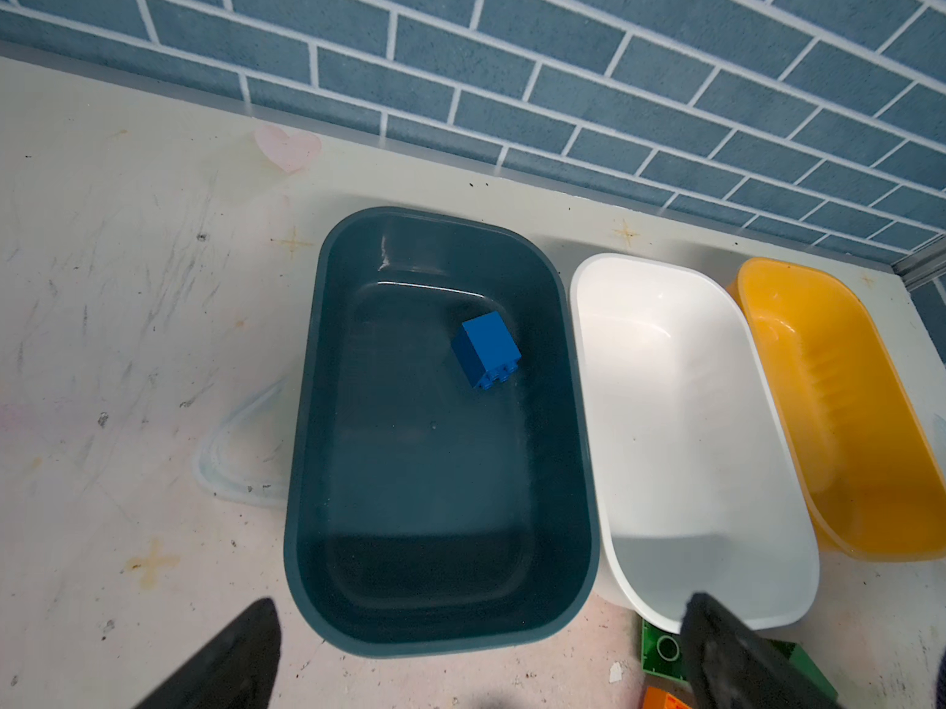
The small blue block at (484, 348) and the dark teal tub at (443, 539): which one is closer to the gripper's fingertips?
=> dark teal tub
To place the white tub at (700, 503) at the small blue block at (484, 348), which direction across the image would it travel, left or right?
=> left
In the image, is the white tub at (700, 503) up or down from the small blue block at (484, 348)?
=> down
